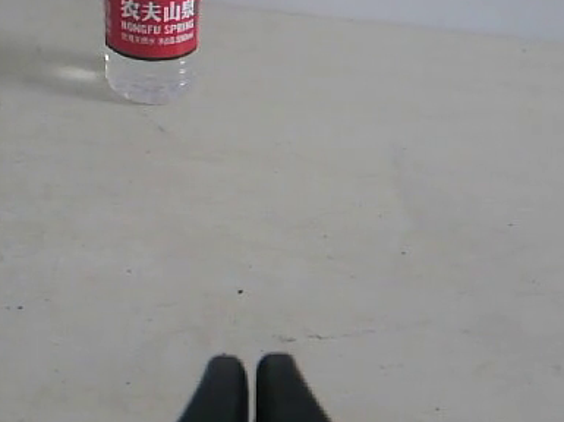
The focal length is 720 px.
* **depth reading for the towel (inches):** No towel in view
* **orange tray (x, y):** Not in frame
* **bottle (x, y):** (151, 0)
